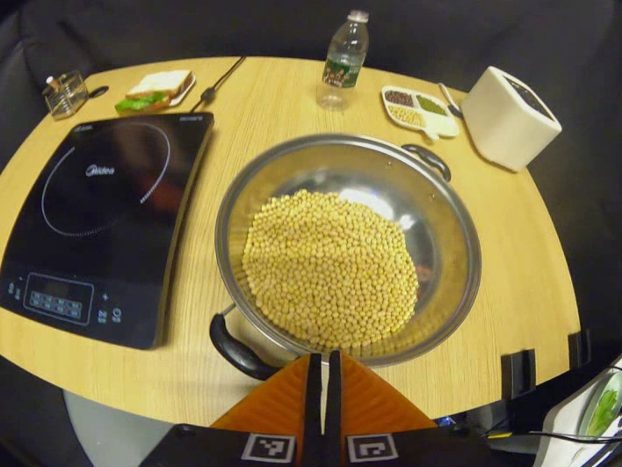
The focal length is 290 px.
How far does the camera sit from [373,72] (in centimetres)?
50.6

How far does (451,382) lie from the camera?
21.7 cm

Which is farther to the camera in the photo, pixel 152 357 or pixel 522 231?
pixel 522 231

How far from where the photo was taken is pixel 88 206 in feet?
0.72

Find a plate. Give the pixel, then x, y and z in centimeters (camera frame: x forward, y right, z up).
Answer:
[184,91], at (37.7, -21.1, 26.6)

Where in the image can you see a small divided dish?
(419, 111)

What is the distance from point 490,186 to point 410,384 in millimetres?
347

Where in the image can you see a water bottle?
[344,58]

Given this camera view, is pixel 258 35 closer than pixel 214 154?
No

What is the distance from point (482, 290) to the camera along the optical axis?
0.902ft

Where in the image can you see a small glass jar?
(66, 94)

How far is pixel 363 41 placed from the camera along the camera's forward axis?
0.30 m

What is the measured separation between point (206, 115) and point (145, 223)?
6.60 inches

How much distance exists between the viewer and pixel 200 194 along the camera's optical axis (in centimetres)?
28.5

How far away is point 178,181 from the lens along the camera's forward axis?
24.7 cm

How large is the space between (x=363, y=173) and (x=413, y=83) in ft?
1.31

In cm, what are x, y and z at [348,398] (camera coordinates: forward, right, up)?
(9.3, 1.4, -7.4)

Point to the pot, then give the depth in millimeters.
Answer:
[347, 245], 270 millimeters

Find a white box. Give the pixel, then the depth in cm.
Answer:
(509, 117), 31.3 cm

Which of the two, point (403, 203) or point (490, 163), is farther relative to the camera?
point (490, 163)

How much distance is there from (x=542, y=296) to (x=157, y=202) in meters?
0.47

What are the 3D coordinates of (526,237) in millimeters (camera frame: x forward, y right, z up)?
(328, 320, -5)

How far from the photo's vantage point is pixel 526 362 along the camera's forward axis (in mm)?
217
